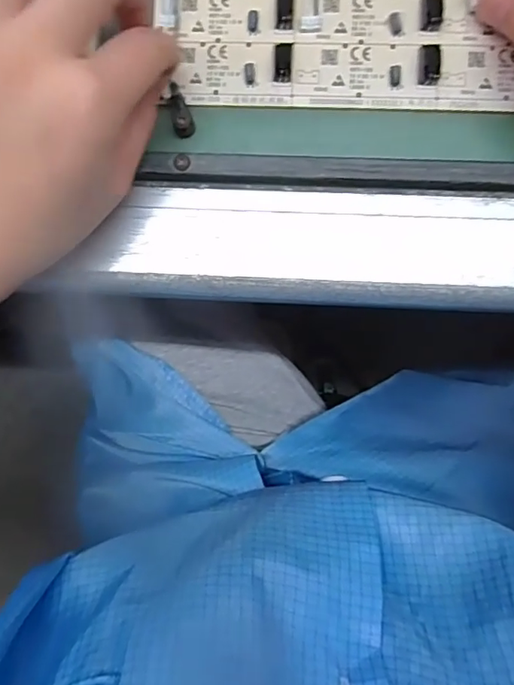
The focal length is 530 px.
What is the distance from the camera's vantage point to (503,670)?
9.90 inches

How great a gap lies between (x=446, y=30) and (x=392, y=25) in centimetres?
2.4

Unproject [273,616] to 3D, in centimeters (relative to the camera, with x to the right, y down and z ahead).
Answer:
(0.6, 12.0, 24.9)

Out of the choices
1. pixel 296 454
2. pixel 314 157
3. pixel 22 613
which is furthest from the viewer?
pixel 296 454

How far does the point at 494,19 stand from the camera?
21.9 centimetres

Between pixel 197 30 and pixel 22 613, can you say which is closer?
pixel 197 30

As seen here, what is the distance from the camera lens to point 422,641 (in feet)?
0.877

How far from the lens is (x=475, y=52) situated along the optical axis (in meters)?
0.230

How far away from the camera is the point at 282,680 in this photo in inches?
9.25

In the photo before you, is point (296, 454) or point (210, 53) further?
point (296, 454)

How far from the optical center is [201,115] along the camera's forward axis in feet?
0.761

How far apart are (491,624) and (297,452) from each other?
19.4cm

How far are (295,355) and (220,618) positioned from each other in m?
0.610

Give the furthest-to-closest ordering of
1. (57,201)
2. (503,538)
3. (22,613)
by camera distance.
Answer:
(503,538) → (22,613) → (57,201)

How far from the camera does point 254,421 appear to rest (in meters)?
0.456

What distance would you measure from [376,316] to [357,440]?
1.195ft

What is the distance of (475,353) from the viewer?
0.707 meters

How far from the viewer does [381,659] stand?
0.256 m

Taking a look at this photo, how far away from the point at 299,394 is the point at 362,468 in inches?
3.62

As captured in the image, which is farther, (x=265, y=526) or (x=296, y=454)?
(x=296, y=454)

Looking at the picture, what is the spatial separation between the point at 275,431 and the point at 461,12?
13.11 inches

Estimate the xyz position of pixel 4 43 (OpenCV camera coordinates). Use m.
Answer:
(-0.079, -0.094, 0.151)

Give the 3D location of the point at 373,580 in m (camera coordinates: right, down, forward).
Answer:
(0.055, 0.114, 0.272)
